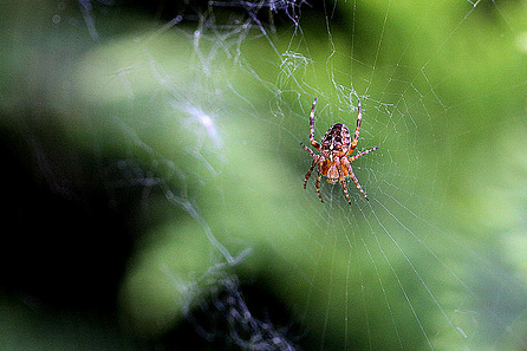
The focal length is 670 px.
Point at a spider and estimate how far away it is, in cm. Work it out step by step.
Position in the image: (334, 155)
Endpoints: (316, 98), (324, 201)
Size in pixels = √((324 - 316)² + (201 - 98)²) = 103 px
True size ≈ 2.1 cm
Depth = focal length · true size / size in pixels = 670 · 2.1 / 103 = 13.7 cm
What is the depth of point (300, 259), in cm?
10.8
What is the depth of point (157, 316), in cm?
12.1
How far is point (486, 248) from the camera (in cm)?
9.0
